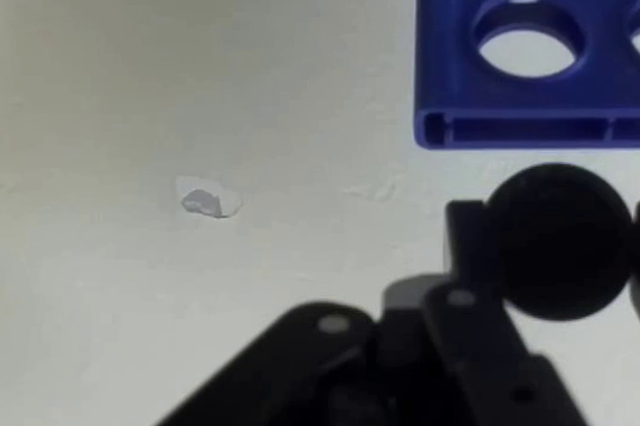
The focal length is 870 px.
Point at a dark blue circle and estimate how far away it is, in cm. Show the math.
Position in the image: (559, 244)
Edge pixels: (548, 163), (576, 318)
Size in the image = √((576 - 548)² + (318 - 163)²) = 158 px
Real size ≈ 3.0 cm
Depth = focal length × real size / size in the image = 870 × 3.0 / 158 = 16.5 cm
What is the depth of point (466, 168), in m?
0.336
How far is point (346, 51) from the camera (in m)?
0.332
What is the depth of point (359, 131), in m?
0.319
